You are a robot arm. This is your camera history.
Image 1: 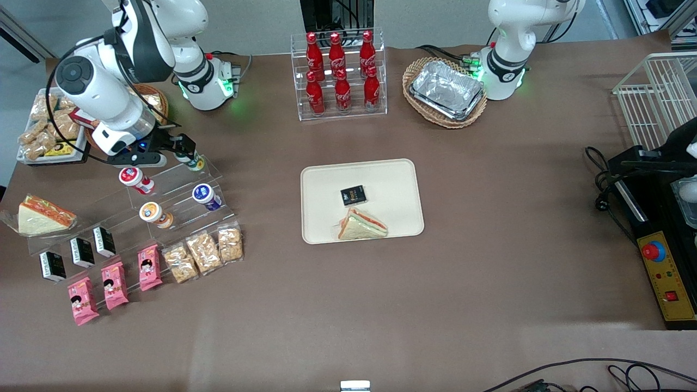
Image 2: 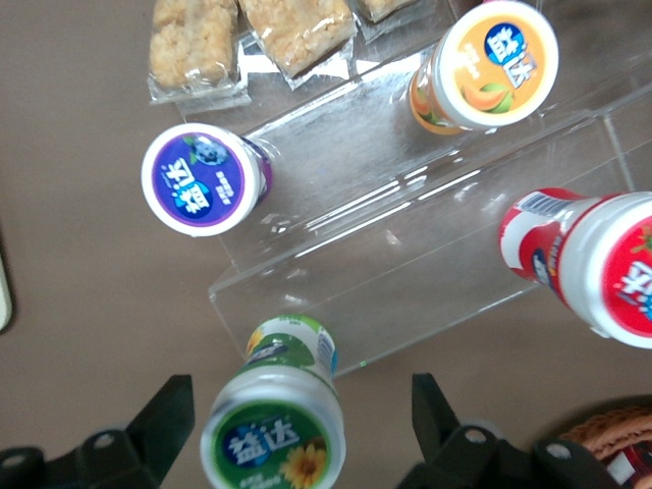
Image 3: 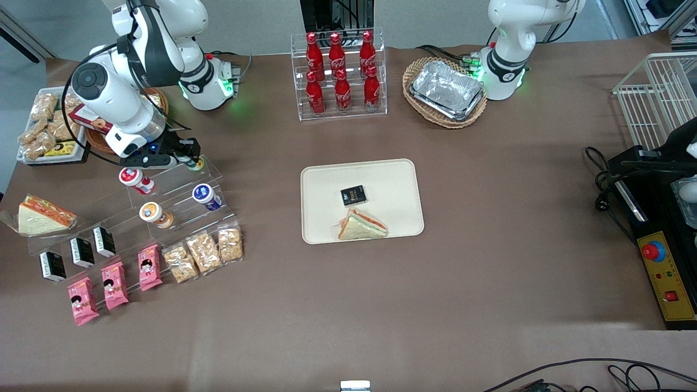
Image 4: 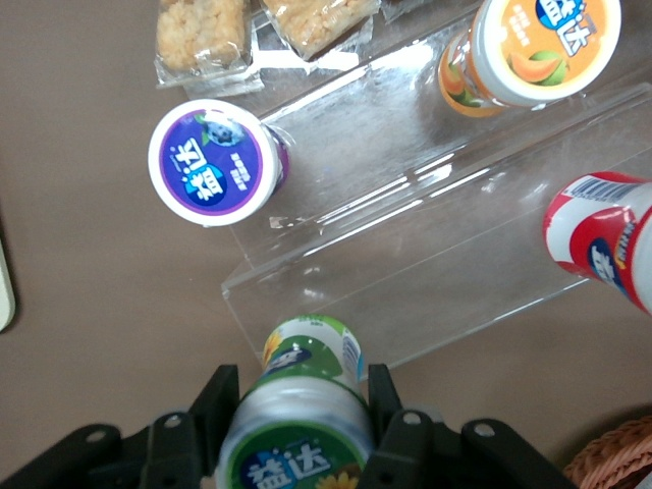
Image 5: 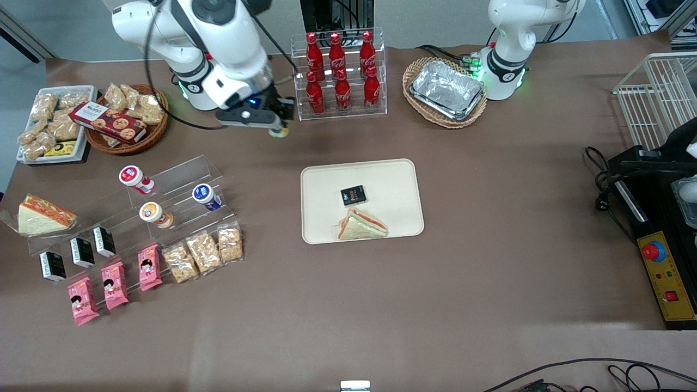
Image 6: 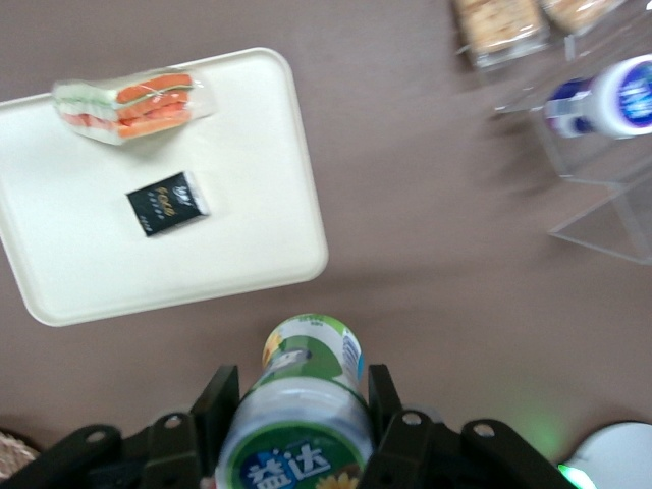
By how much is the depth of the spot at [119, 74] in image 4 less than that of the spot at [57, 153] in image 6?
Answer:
0.128 m
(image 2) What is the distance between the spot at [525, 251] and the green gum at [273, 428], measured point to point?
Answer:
Approximately 0.139 m
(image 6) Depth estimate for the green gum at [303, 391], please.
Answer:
Approximately 0.129 m
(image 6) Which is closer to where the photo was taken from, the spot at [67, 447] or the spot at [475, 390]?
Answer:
The spot at [67, 447]
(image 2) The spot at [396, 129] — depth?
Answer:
Approximately 0.341 m
